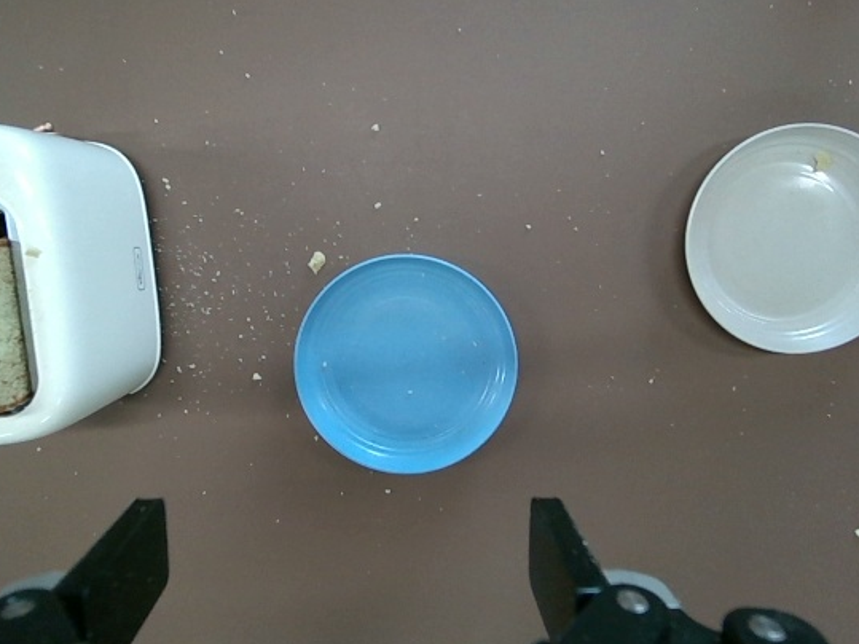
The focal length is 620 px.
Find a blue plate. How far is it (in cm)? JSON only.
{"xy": [407, 357], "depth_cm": 56.4}
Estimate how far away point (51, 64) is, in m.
0.558
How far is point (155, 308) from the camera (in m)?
0.554
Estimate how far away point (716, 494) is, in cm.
57.0
